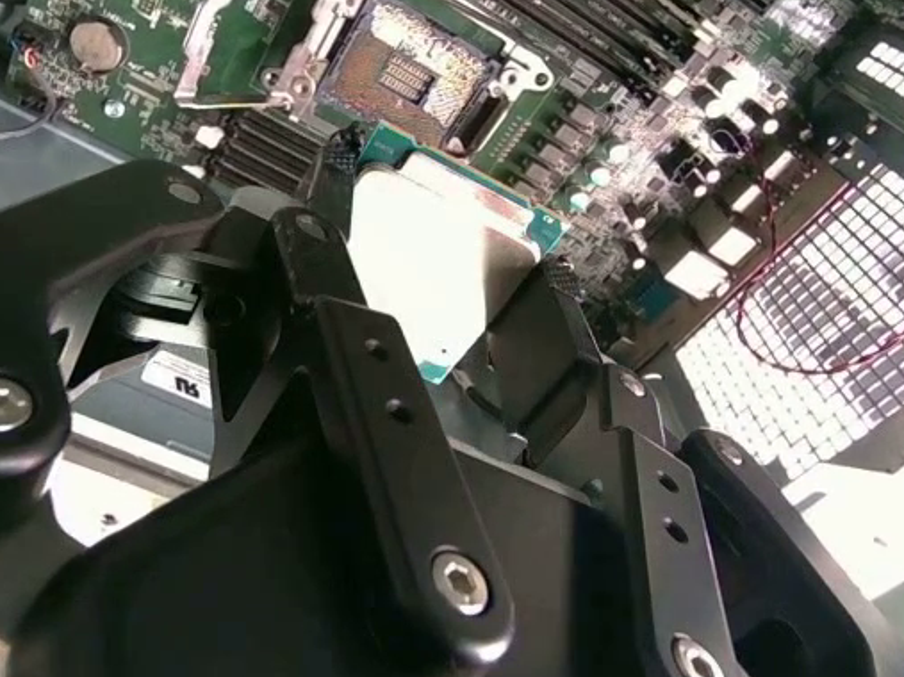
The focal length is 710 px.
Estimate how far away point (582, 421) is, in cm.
11.7
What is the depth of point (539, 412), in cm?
13.1
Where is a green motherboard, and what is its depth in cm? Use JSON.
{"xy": [544, 13], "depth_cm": 27.0}
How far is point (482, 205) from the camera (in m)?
0.149
